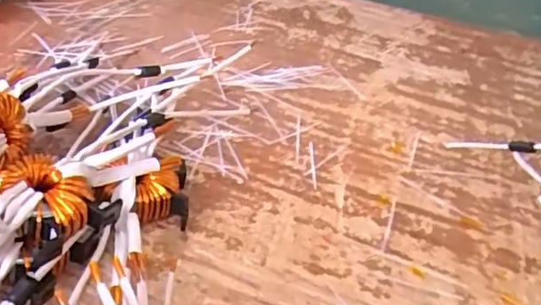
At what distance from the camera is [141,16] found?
1.083m

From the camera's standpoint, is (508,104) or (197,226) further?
(508,104)

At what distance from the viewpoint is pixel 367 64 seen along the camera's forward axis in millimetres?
1068

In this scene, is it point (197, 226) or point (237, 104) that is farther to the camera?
point (237, 104)

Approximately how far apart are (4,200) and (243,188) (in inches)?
11.68

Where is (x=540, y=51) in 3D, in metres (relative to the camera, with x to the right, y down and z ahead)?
(0.531, -0.202, 1.224)

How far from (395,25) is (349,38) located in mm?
140

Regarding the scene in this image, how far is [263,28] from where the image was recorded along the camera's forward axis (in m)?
1.134

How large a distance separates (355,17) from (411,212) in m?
0.608

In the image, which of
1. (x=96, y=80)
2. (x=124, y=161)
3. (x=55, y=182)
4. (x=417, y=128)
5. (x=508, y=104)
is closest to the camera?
(x=55, y=182)

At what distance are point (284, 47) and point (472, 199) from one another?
43.8 centimetres

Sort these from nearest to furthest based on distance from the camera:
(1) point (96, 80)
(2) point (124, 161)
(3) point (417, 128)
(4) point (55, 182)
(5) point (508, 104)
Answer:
(4) point (55, 182) → (2) point (124, 161) → (1) point (96, 80) → (3) point (417, 128) → (5) point (508, 104)

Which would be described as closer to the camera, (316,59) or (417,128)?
(417,128)

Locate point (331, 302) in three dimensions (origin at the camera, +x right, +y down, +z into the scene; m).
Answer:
(0.059, 0.149, 0.608)

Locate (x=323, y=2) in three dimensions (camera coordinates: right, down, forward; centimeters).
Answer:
(11.7, -33.4, 131.1)

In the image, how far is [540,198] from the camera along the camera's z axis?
32.14 inches

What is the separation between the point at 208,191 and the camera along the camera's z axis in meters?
0.707

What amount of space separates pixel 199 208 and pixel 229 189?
0.056 meters

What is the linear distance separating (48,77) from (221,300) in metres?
0.388

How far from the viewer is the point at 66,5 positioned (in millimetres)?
1064

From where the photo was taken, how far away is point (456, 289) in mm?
656

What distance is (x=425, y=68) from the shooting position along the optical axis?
43.34 inches

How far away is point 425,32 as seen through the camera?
48.70 inches
